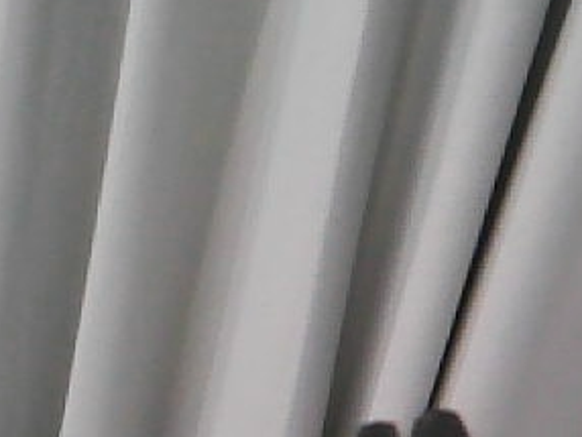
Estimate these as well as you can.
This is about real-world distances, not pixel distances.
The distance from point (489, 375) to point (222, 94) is 26 centimeters.
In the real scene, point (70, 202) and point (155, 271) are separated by 8 centimeters, point to point.
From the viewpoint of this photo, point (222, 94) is 69 centimeters away.
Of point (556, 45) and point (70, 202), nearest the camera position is point (556, 45).
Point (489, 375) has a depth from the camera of 65 centimeters.
